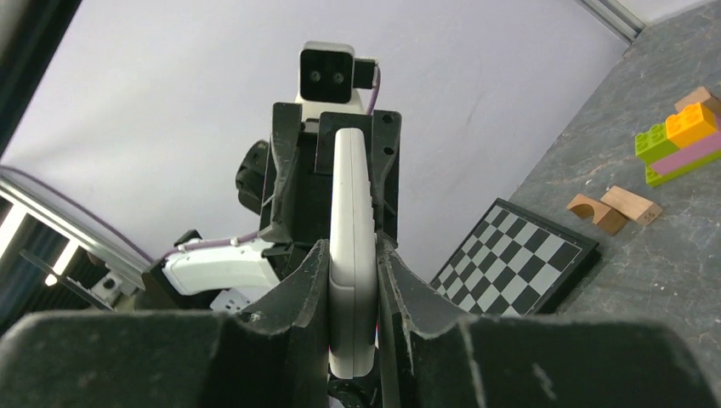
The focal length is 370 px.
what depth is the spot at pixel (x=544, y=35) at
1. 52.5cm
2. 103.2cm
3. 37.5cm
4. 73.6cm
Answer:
4. 73.6cm
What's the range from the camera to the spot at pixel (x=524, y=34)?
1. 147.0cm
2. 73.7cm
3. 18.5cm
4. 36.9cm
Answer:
2. 73.7cm
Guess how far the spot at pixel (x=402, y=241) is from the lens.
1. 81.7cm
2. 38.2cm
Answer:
1. 81.7cm
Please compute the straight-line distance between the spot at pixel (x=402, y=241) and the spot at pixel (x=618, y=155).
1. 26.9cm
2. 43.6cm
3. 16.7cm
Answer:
2. 43.6cm
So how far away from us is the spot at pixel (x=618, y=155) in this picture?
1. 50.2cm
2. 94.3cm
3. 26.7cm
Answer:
1. 50.2cm
